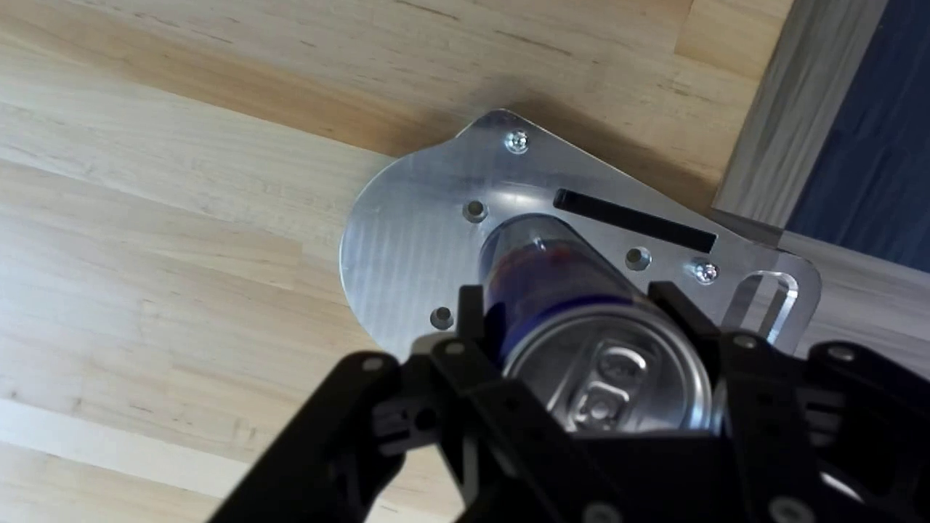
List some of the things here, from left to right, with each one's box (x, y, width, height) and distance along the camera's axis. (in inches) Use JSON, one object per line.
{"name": "silver metal plate", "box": [340, 110, 481, 250], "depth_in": 12.3}
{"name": "gray wooden frame", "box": [713, 0, 174, 228], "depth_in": 38.9}

